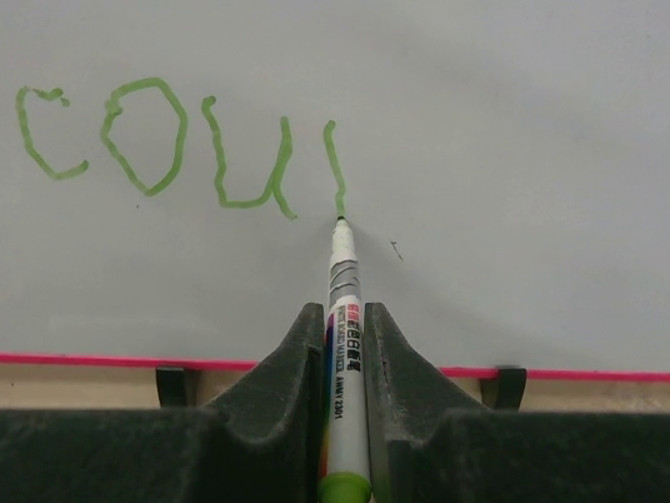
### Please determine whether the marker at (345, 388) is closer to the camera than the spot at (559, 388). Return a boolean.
true

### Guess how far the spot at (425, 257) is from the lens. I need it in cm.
The camera's distance to the spot at (425, 257) comes out to 22.8 centimetres.

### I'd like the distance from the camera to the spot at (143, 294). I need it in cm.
The estimated depth of the spot at (143, 294) from the camera is 23.5 centimetres.

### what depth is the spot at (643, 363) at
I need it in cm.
From the viewpoint of this photo, the spot at (643, 363) is 26.1 centimetres away.

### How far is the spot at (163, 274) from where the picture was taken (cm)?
The spot at (163, 274) sits 23.1 centimetres from the camera.

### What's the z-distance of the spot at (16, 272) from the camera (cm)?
Seen from the camera, the spot at (16, 272) lies at a depth of 22.9 centimetres.

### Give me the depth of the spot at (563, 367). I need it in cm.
The camera sees the spot at (563, 367) at a depth of 26.2 centimetres.

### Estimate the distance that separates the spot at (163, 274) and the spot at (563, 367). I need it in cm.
Going straight from the spot at (163, 274) to the spot at (563, 367) covers 19.3 centimetres.

